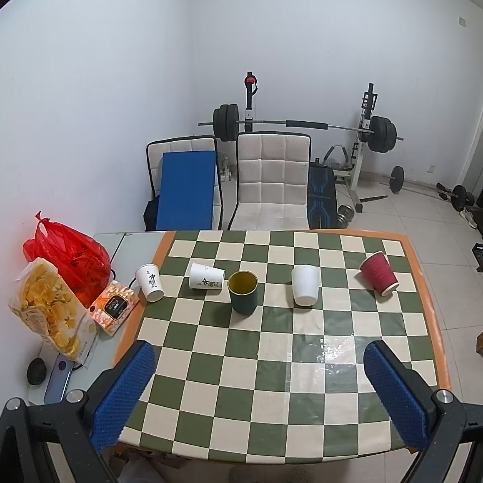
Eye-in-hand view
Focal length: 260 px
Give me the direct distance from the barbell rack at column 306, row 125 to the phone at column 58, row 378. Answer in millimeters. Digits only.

2155

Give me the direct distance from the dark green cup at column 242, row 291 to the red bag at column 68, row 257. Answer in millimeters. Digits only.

501

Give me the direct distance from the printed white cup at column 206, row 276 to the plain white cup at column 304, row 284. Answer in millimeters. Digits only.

255

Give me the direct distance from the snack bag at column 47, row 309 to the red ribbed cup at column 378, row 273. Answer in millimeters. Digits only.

838

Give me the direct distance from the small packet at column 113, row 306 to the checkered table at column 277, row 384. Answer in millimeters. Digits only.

463

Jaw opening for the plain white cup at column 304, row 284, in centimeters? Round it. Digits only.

7

